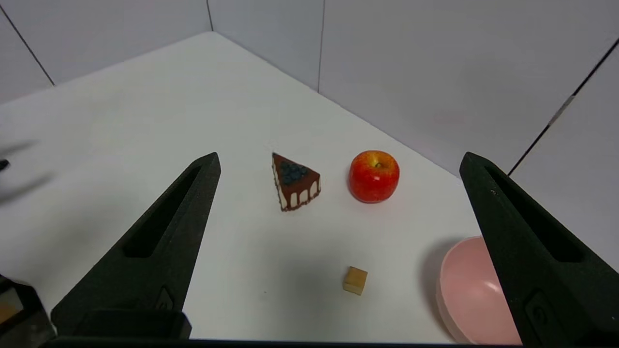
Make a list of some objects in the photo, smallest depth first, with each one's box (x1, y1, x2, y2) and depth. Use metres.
wooden cube: [343, 267, 368, 296]; 0.395 m
pink bowl: [437, 236, 522, 345]; 0.399 m
red apple: [349, 150, 400, 203]; 0.459 m
chocolate cake slice: [272, 153, 321, 211]; 0.467 m

